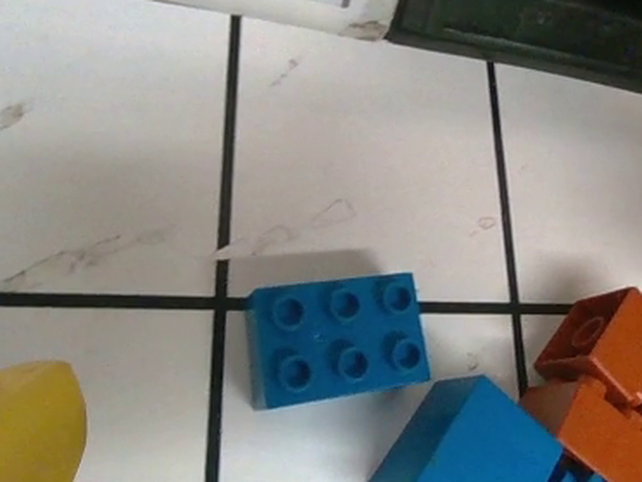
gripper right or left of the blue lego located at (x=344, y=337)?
Right
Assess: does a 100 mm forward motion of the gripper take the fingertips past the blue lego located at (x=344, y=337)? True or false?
True
